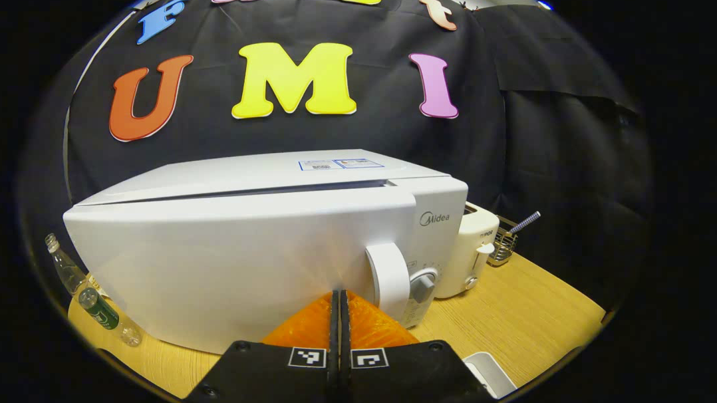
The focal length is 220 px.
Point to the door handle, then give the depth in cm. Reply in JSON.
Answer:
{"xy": [389, 279], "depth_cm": 12.2}

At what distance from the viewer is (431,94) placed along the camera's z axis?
616 mm

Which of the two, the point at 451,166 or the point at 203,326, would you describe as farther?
the point at 451,166

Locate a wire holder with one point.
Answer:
(503,244)

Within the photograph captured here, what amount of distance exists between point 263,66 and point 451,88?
0.638m

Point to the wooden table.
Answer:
(521, 310)

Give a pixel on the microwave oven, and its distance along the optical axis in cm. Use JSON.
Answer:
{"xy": [268, 244], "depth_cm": 10.9}

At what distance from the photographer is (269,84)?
46.3 cm

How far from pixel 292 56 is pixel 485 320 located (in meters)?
0.823

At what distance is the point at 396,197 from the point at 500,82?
915mm

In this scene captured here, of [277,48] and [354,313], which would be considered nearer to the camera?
[354,313]

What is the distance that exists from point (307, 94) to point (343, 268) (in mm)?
560

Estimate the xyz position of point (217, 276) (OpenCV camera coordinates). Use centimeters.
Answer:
(-8.8, 5.4, 10.4)

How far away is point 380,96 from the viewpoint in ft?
1.885

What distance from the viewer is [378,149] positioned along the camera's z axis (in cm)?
61.4

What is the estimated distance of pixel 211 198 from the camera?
0.341 feet

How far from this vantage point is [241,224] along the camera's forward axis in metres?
0.100

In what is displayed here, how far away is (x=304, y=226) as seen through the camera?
11.3 cm

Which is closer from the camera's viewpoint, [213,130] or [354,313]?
[354,313]

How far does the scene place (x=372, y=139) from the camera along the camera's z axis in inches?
23.64

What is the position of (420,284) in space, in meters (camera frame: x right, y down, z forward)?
(0.059, 0.087, 0.179)
